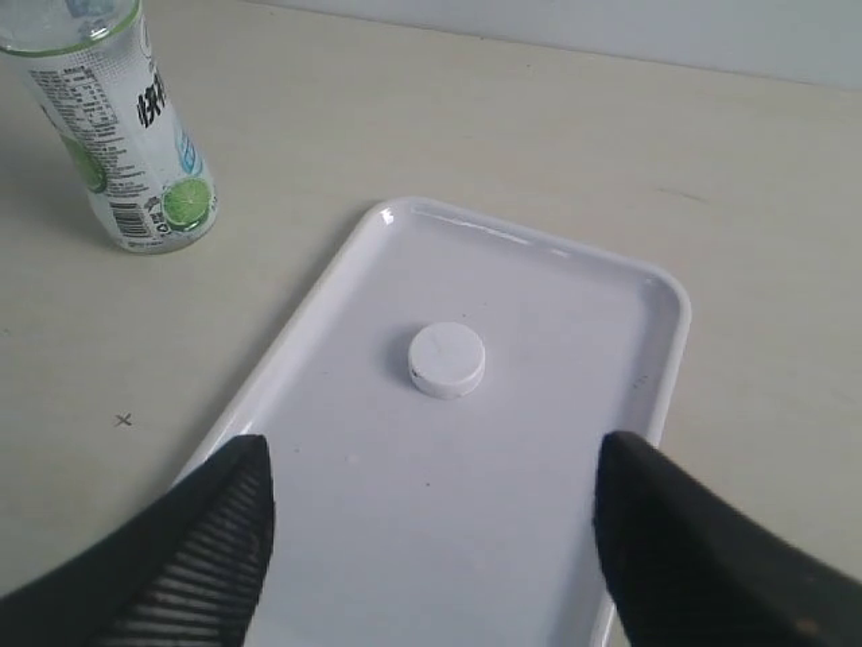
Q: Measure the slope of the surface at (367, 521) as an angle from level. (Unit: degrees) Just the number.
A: 0
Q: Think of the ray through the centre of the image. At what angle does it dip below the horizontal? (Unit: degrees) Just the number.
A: 55
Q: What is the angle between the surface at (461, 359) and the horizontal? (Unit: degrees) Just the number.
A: 1
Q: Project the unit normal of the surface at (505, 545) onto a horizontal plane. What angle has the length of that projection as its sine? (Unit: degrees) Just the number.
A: 0
